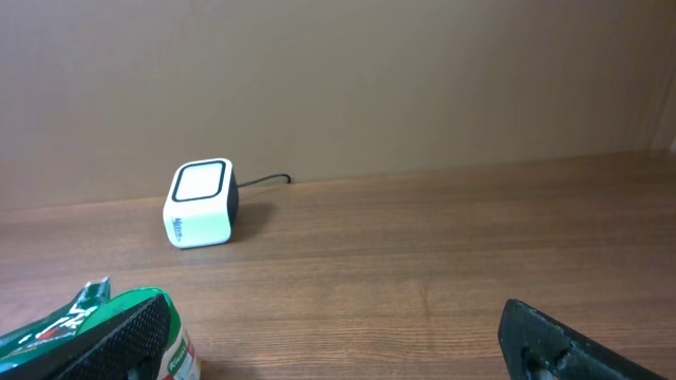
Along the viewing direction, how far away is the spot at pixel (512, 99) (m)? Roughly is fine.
~0.58 m
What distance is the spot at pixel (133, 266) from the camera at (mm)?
~460 mm
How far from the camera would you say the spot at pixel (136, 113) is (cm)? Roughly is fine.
~60 cm
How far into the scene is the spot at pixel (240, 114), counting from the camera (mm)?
~597 mm
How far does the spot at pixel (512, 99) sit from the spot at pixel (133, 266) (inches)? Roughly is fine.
~25 in
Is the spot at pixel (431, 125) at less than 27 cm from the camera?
no
